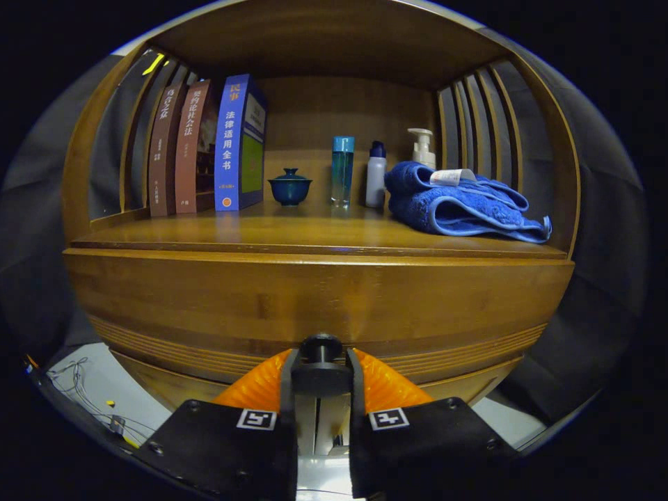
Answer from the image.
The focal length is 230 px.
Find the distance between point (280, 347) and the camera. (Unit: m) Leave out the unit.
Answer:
0.133
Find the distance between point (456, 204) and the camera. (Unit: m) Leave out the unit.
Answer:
0.177
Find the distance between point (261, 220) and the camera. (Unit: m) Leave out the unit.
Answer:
0.207
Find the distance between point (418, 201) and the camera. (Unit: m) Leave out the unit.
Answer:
0.188
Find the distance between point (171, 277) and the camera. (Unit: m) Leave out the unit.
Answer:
0.114
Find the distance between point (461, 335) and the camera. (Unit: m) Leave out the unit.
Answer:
0.143
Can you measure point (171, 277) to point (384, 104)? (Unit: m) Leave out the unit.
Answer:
0.523
